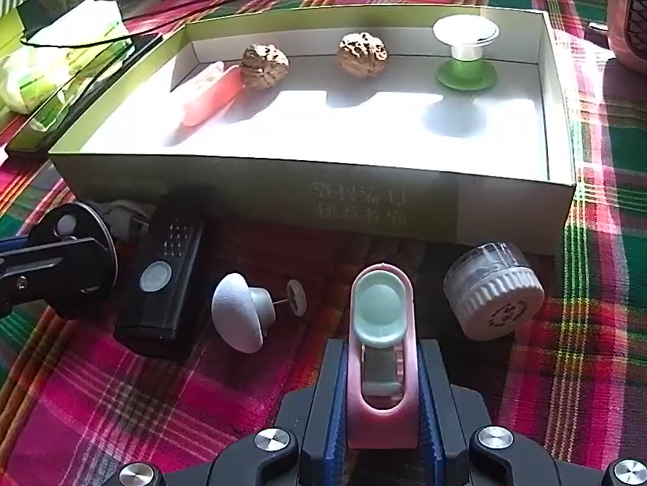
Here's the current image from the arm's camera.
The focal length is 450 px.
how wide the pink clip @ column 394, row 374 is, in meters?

~0.017 m

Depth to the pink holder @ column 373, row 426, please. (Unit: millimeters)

~102 mm

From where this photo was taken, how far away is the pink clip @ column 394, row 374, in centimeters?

~10.8 cm

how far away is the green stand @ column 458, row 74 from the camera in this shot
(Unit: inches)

~8.9 in

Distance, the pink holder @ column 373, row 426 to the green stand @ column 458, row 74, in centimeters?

~18.9 cm

